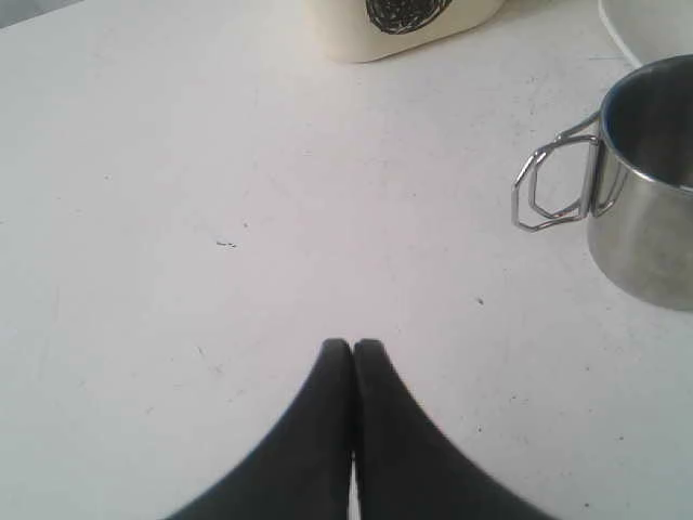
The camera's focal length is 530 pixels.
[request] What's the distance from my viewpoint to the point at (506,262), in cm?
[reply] 26.8 cm.
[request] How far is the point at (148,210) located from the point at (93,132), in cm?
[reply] 12.5 cm.
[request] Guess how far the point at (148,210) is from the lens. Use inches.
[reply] 13.9 in.
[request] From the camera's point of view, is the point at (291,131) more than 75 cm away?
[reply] No.
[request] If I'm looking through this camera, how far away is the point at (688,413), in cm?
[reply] 20.7 cm.
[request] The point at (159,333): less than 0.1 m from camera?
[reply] No.
